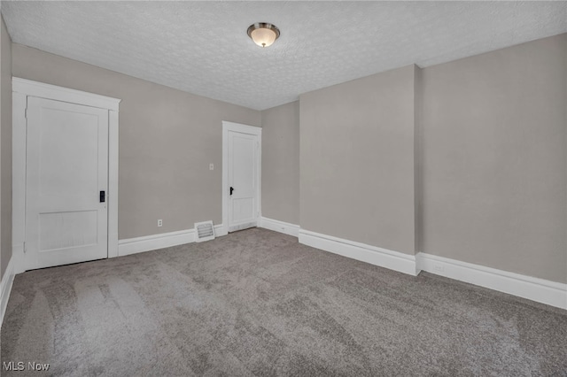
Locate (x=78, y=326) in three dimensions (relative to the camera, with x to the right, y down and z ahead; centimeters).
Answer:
(-175, 118, 202)

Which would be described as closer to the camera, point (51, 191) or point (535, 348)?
point (535, 348)

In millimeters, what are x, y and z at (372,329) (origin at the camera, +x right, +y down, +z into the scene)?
(768, 1218, 2041)

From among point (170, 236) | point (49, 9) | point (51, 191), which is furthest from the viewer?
point (170, 236)

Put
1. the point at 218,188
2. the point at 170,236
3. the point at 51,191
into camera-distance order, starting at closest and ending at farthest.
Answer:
the point at 51,191
the point at 170,236
the point at 218,188

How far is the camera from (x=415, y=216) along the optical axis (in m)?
3.27

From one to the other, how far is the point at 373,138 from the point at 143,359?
3615 mm

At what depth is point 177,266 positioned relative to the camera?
10.9ft

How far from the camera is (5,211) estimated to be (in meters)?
2.59

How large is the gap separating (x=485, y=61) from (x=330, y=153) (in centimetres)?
224

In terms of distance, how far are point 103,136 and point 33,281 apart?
79.5 inches

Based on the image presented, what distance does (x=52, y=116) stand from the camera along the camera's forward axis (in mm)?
3129

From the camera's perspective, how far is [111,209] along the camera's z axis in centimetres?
358

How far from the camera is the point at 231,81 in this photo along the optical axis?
3.90m

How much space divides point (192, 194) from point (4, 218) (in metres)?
2.39

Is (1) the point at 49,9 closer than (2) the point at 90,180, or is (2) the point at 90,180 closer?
(1) the point at 49,9

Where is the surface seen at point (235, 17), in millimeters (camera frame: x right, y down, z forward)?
(-470, -1668, 2303)

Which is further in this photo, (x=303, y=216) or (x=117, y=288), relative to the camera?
(x=303, y=216)

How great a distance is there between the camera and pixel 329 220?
163 inches

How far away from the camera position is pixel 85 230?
3396mm

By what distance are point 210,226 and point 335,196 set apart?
8.31 ft

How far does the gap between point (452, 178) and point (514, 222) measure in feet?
2.58

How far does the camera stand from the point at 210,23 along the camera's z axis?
2.40m
